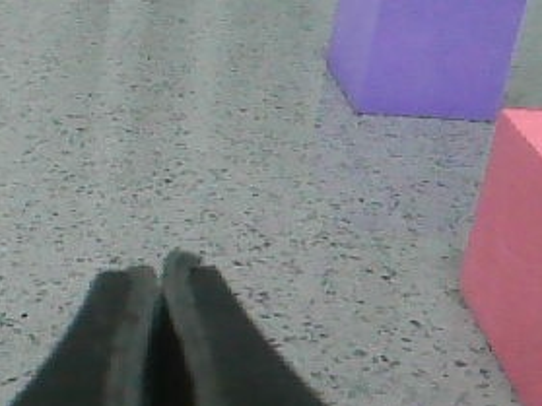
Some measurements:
> Between the point at x=461, y=267 and the point at x=325, y=245, what's the distance, in cm? Roughly is fine.
4 centimeters.
> closer to camera: the point at x=333, y=193 or the point at x=127, y=360?
The point at x=127, y=360.
> Camera-wise, the point at x=461, y=267 or the point at x=121, y=35, which is closer?
The point at x=461, y=267.
> What distance separates the point at x=127, y=232 from the camera, in cm? Roughly is fine.
30 centimeters.
> Can you tell how far the point at x=212, y=162 is from the camera, in cm? Roughly is fine.
35 centimeters.
> I need the actual distance from the point at x=127, y=232 to the point at x=333, y=193, not the on-screen one. Report lengths in cm. Roughly is fine.
8 centimeters.
> please estimate depth for the point at x=325, y=245
Report lengths in cm. Roughly is fine.
31 centimeters.
